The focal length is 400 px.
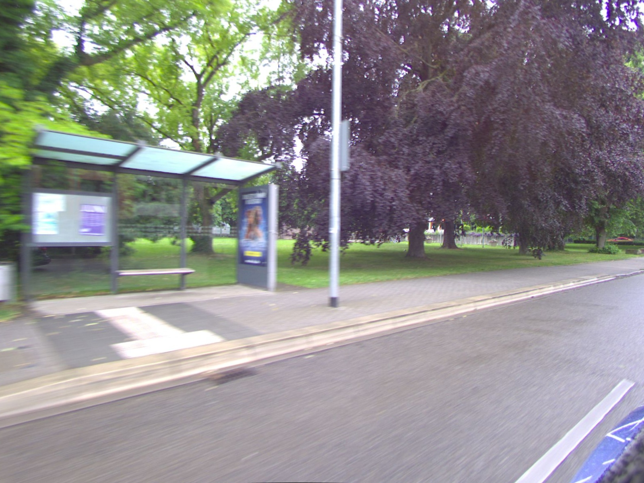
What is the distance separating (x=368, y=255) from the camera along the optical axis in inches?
935

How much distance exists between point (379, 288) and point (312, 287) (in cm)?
166

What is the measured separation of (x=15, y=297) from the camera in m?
6.95

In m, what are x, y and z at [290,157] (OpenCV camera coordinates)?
(-1.19, -2.96, 14.52)

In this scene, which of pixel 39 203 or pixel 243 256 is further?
pixel 243 256

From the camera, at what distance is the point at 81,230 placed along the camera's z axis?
297 inches

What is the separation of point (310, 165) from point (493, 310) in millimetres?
8868

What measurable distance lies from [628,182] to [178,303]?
20.0 metres

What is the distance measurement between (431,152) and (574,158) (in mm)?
4740

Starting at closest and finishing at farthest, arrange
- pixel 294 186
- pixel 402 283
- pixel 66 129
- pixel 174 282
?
pixel 66 129, pixel 174 282, pixel 402 283, pixel 294 186

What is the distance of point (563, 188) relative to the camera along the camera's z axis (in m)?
16.3

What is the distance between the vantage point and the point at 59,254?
10.6 meters

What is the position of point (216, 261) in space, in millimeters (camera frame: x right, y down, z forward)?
(-4668, 825, 17372)

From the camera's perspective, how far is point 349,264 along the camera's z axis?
17263 millimetres

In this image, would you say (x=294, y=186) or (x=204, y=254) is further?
(x=204, y=254)

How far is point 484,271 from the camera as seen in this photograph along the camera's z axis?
15.3m

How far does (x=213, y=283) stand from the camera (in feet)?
32.2

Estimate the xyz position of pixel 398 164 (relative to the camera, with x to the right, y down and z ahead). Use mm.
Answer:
(2624, -2592, 13997)

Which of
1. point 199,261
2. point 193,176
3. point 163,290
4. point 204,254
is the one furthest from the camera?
point 204,254

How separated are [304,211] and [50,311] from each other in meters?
10.7

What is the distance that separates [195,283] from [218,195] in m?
11.9

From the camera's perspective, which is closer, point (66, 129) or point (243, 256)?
point (66, 129)

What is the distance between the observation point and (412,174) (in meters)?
12.7
